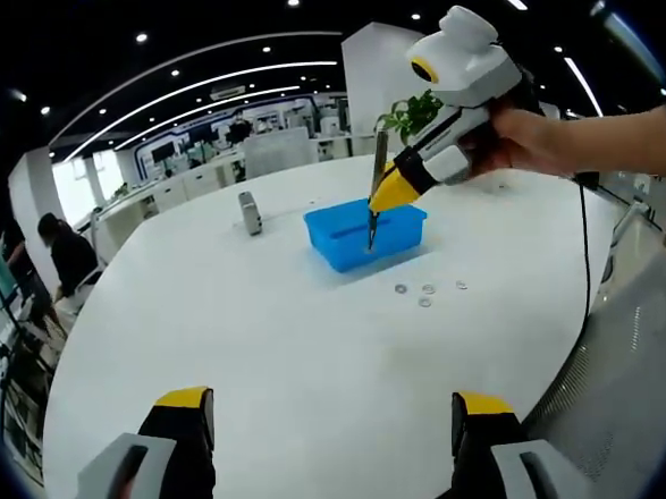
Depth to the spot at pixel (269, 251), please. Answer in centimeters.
around 41.6 centimeters
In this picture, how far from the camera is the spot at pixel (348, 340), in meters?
around 0.232 meters
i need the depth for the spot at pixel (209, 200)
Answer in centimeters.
around 84.7 centimeters
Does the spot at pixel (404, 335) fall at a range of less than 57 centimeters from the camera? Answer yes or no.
yes
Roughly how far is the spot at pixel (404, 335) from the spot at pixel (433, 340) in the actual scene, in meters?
around 0.032 meters
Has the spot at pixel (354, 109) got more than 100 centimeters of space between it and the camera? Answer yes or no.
yes
